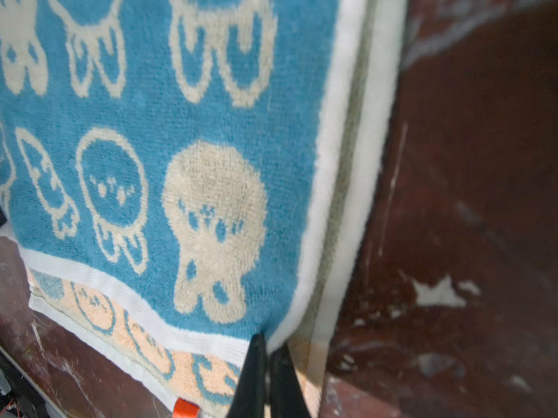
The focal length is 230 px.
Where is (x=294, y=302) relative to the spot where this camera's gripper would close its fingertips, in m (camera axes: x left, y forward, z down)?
(-0.012, -0.010, -0.020)

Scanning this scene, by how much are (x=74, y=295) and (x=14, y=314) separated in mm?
196

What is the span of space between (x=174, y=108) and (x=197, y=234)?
0.044 meters

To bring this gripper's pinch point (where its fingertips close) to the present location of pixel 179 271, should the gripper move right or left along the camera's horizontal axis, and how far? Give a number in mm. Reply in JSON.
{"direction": "left", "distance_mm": 38}

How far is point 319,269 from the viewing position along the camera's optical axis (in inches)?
3.17

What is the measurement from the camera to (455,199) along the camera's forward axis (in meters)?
0.063

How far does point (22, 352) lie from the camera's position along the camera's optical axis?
0.285 metres

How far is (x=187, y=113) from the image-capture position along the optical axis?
0.253 feet

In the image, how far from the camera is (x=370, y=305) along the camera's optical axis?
3.12 inches

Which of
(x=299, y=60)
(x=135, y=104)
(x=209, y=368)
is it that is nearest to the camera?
(x=299, y=60)

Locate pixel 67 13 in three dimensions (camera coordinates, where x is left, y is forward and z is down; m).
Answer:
(0.083, 0.087, -0.072)

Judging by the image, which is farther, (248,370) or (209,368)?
(209,368)

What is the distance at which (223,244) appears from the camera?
8.9 cm

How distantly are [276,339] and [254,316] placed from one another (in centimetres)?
1.2

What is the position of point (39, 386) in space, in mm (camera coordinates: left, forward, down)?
(320, 292, 223)

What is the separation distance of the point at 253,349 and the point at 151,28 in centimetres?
10.6

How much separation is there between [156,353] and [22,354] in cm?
31.9

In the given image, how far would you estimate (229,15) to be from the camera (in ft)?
0.210

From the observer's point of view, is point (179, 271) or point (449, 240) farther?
point (179, 271)

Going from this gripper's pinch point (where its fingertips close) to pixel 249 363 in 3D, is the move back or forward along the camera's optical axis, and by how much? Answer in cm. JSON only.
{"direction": "back", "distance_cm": 1.8}

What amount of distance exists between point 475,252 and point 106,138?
0.439 feet

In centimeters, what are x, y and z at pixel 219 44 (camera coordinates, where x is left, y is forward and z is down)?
(1.7, 6.7, -4.4)

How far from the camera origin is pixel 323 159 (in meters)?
0.069

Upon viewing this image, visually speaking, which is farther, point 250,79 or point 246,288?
point 246,288

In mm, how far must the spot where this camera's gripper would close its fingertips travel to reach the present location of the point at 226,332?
18

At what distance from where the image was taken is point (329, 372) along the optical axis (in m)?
0.093

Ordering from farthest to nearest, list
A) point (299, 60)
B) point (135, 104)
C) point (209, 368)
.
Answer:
point (209, 368) > point (135, 104) > point (299, 60)
